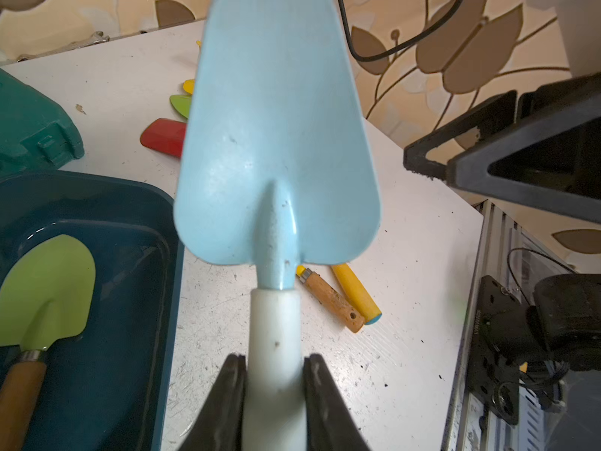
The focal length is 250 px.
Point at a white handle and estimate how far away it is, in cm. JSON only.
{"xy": [274, 403], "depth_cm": 7.4}
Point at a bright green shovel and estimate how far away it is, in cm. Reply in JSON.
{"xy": [41, 307], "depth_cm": 22.2}
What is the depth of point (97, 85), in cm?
37.0
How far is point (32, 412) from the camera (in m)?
0.198
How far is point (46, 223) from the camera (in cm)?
25.8
